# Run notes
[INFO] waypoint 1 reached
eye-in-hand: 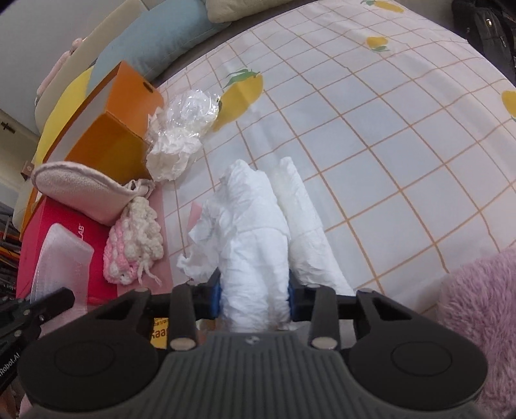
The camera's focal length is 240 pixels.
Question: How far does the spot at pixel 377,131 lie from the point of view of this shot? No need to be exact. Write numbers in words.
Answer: seven inches

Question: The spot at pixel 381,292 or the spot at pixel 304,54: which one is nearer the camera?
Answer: the spot at pixel 381,292

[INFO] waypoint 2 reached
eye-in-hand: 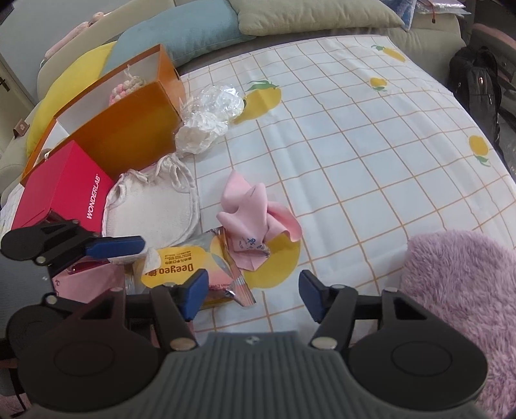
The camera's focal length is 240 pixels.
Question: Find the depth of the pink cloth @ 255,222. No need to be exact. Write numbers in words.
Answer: eight inches

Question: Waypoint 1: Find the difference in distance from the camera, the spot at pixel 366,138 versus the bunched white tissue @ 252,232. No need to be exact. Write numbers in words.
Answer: three inches

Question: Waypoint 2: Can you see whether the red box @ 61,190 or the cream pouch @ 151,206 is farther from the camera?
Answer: the cream pouch

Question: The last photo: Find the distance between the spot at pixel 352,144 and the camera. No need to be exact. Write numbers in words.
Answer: ten inches

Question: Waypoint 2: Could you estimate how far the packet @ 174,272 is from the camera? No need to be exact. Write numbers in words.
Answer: seven inches

